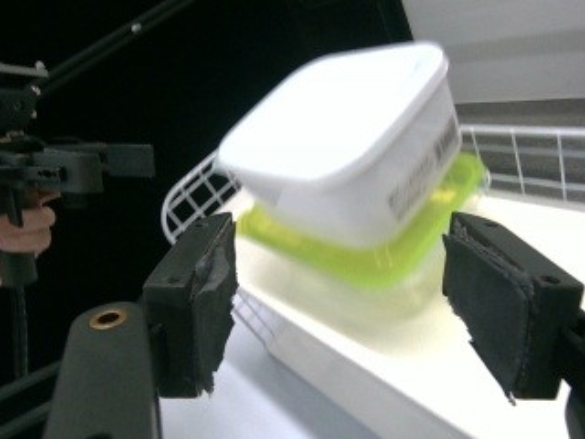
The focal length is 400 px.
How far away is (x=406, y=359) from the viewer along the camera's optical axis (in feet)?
0.692

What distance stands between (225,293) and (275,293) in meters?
0.211

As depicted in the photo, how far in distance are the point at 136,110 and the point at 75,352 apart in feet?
3.917

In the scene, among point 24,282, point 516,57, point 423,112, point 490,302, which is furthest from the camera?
point 516,57

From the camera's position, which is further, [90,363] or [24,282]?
[24,282]

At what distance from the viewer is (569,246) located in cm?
21.8

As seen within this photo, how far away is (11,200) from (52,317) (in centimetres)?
104.8

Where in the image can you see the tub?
(350, 138)

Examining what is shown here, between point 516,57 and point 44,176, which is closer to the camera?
point 44,176

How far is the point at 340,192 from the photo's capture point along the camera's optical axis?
190 mm

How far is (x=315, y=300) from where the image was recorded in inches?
10.80

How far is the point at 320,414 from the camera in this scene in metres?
0.429

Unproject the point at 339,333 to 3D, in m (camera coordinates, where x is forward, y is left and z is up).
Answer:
(0.244, -0.029, -0.070)

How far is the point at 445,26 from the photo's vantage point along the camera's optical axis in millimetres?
1527

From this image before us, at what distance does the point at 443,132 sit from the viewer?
0.697ft

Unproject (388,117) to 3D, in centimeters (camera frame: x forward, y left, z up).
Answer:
(18.7, -4.6, 4.8)

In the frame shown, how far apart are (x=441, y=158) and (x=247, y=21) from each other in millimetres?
1192

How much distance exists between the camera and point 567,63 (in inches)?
53.89
